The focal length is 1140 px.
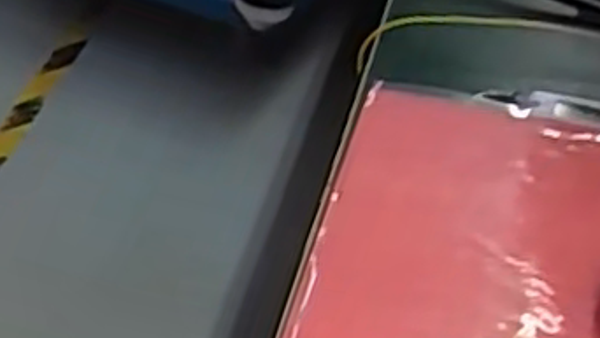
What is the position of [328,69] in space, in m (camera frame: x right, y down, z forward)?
(0.041, -0.147, 1.704)

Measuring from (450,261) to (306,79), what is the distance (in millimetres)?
1356

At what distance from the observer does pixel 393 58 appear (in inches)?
20.82

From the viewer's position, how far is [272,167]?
5.176 feet

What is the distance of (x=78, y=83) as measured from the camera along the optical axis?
1856mm

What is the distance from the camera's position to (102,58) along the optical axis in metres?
1.920

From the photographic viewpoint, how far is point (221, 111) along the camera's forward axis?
1.783m

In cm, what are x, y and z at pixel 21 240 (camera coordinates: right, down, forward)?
(-38.4, 9.9, 154.5)

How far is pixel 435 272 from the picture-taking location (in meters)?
0.404

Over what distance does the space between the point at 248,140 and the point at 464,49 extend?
1152 millimetres

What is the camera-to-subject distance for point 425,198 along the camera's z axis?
430 millimetres

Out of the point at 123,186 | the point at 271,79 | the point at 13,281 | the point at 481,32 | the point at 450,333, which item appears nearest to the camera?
the point at 450,333

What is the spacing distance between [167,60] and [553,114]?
4.977 ft

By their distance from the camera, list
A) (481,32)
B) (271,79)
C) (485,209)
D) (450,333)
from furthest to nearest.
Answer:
1. (271,79)
2. (481,32)
3. (485,209)
4. (450,333)

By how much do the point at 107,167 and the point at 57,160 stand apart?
3.06 inches

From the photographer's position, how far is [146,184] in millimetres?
1656

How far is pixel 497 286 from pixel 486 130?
0.281 feet

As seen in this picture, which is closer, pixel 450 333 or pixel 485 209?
pixel 450 333

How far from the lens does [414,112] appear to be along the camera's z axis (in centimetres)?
47.4

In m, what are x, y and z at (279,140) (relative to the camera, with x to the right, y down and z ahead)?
(-0.029, -0.040, 1.621)

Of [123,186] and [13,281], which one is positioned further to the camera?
[123,186]

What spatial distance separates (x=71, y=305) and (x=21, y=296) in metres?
0.075

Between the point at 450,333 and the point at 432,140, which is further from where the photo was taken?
the point at 432,140
